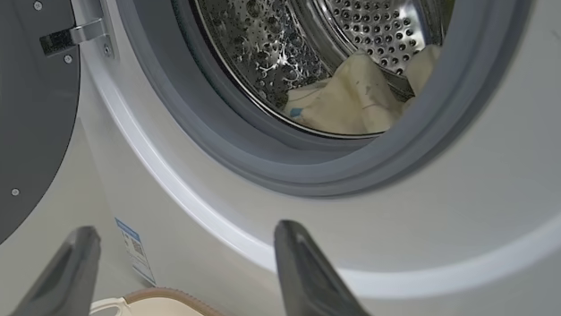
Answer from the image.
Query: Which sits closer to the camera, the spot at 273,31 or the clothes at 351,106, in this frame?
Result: the clothes at 351,106
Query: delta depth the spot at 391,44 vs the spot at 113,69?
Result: 18.7 cm
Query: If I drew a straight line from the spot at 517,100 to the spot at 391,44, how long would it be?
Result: 43.0 cm
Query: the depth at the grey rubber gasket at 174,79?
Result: 41.6 cm
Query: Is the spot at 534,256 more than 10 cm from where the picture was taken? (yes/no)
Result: yes
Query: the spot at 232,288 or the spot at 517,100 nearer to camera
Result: the spot at 517,100
